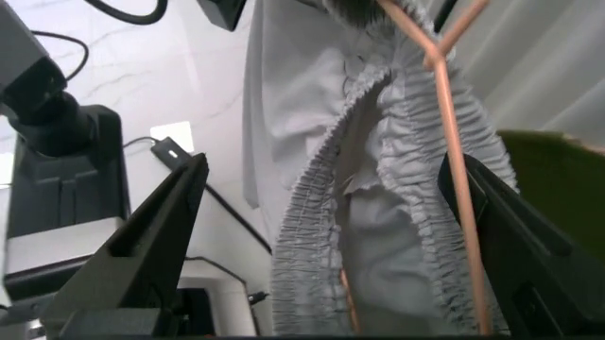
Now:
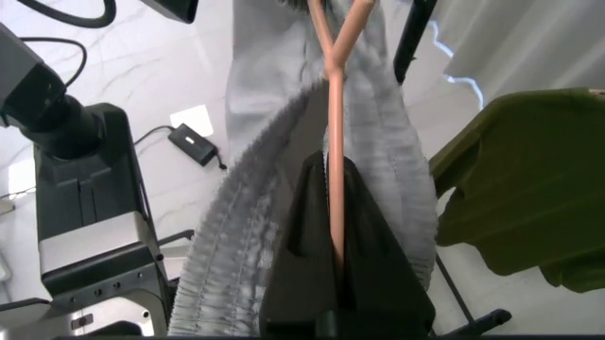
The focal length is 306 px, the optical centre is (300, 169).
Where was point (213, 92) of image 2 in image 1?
[201, 109]
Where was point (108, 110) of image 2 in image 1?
[102, 113]
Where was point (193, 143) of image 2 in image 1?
[176, 157]
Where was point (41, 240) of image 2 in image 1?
[9, 238]
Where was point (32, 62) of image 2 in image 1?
[38, 55]
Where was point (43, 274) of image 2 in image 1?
[6, 275]
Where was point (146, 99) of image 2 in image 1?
[132, 109]
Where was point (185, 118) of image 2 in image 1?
[168, 132]
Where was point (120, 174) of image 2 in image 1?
[106, 177]
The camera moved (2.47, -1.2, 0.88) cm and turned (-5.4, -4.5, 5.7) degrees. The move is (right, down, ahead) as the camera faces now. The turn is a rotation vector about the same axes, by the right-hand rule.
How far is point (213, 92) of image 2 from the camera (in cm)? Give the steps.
Match in image 1: (201, 109)
Lens distortion: small
Without the rotation = (201, 109) rotated by (5.4, 4.5, -5.7) degrees = (218, 89)
Disparity in x = 218 − 213 = 5 px, too small to triangulate
Depth ≈ 143.2 cm
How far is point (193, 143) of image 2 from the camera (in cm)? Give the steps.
Match in image 1: (176, 157)
Lens distortion: small
Without the rotation = (176, 157) rotated by (5.4, 4.5, -5.7) degrees = (201, 140)
Disparity in x = 201 − 193 = 8 px, too small to triangulate
Depth ≈ 128.9 cm
